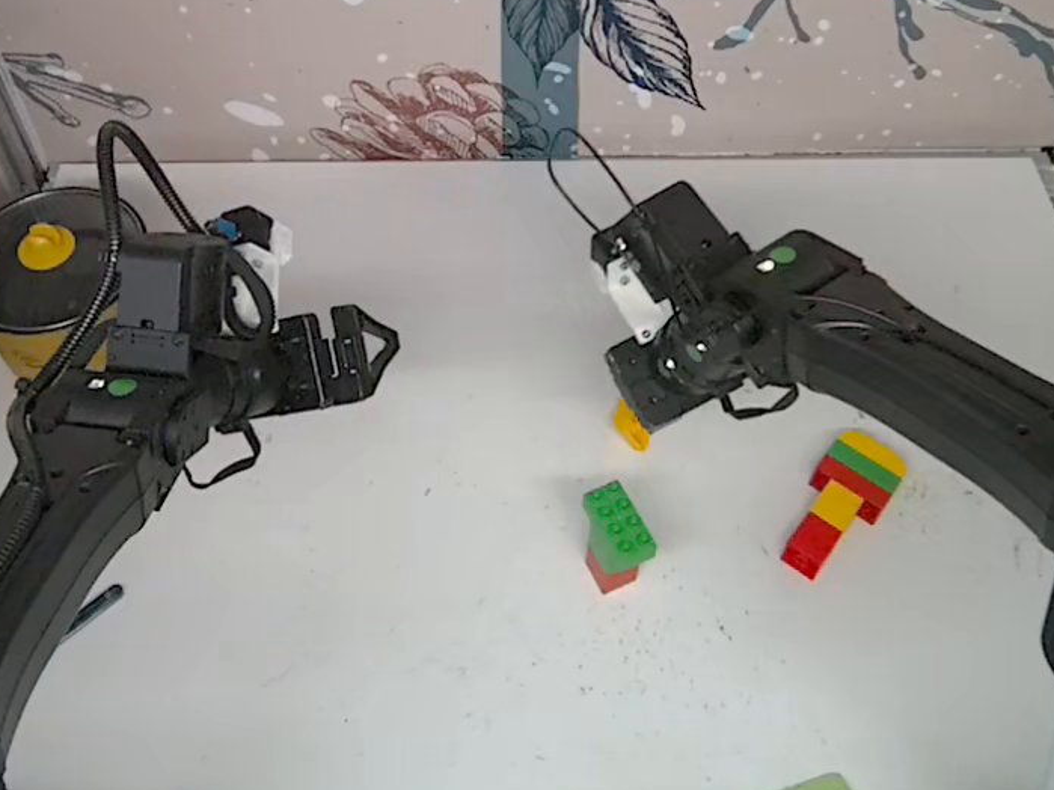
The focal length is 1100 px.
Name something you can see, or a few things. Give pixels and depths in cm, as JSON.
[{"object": "green long lego brick", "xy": [882, 477], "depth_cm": 95.5}, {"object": "green square lego brick", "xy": [615, 554], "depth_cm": 84.7}, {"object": "red long lego brick", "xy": [872, 498], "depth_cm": 93.9}, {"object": "yellow square lego brick", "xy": [836, 502], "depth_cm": 94.8}]
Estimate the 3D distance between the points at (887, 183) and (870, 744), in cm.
63.6
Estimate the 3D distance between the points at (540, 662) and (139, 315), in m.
0.447
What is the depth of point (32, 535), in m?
0.511
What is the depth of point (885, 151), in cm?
128.2
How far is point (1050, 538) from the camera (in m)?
0.511
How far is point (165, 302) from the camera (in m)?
0.647
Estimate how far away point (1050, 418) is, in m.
0.525
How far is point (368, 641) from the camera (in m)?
0.888
